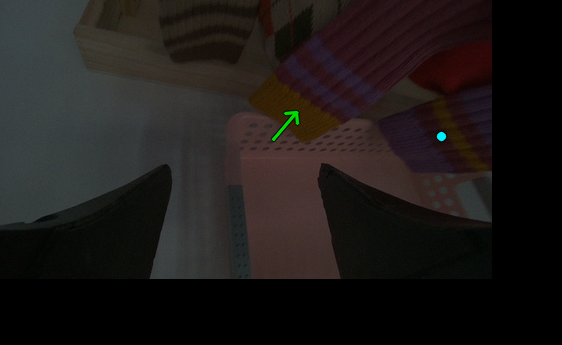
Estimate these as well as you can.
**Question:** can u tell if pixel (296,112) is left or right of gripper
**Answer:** Right

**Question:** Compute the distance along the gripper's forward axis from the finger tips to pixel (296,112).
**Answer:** 2.8 inches

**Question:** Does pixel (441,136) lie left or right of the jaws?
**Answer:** Right

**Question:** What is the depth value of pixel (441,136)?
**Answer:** 8.3 inches

